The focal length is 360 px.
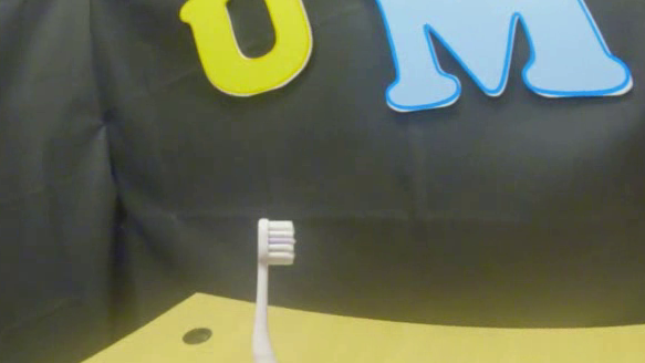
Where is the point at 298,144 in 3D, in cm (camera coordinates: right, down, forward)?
(-4.1, -7.4, 62.3)

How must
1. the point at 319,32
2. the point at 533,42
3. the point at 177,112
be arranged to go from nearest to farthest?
the point at 533,42, the point at 319,32, the point at 177,112

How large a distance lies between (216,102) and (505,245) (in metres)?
0.61

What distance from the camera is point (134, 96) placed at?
0.83m

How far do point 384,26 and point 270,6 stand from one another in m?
0.24

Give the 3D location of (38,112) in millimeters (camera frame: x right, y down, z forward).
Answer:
(-744, -249, 719)

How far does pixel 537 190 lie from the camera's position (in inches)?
16.92

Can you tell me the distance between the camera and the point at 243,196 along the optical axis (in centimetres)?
70.0

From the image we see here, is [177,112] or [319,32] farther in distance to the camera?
[177,112]

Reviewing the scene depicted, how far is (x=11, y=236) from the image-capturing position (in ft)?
2.01

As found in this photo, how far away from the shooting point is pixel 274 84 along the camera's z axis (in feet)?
2.07

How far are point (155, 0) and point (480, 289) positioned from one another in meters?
1.02

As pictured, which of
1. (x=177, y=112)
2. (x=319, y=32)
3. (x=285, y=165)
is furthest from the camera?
(x=177, y=112)

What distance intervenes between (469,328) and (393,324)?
0.13 meters

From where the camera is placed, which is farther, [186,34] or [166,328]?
[186,34]

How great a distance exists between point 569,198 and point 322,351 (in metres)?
0.43

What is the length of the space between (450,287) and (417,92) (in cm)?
33.9

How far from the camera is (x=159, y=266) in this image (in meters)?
0.86

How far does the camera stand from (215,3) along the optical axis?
0.66m

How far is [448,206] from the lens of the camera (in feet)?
1.66

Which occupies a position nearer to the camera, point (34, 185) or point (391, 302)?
point (391, 302)

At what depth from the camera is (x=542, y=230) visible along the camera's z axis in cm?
43.1

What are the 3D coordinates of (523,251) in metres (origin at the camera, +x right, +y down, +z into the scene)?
(0.297, 0.101, 0.449)
